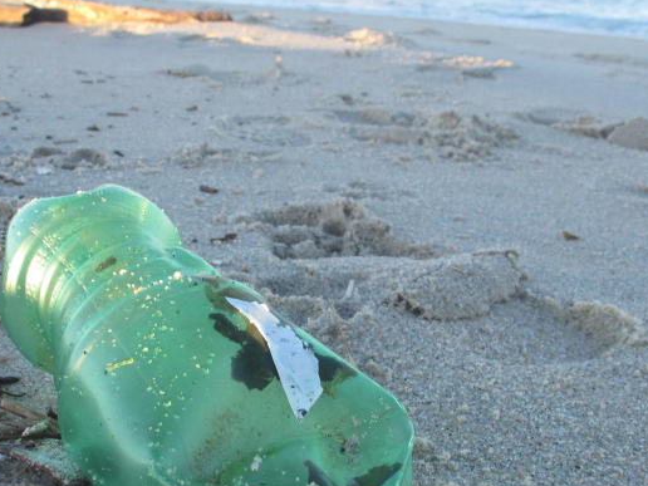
In terms of distance to the camera, which is greater: the crushed plastic bottle at (224, 426) or the footprint in sand at (425, 289)? Answer: the footprint in sand
